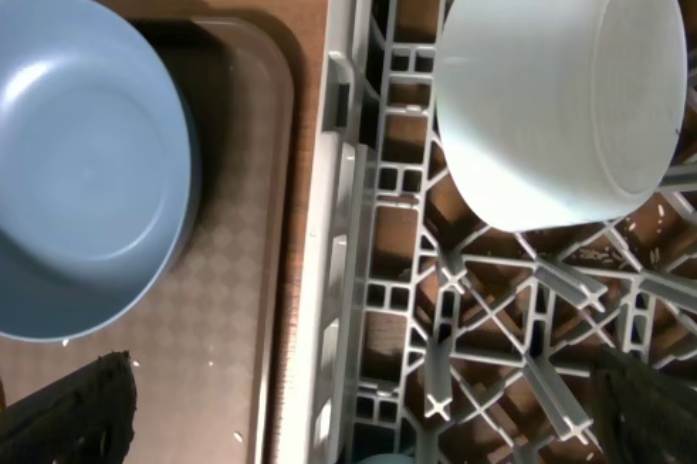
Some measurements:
In terms of the image's left and right, which way does the white bowl @ [562, 54] go to reach the large dark brown serving tray @ [193, 332]?
left

Seen from the camera, does the large dark brown serving tray @ [193, 332] appear farther or closer than the white bowl @ [562, 54]?
farther

With the white bowl @ [562, 54] as the fixed target, is the large dark brown serving tray @ [193, 332] moved down or up in the image?
up

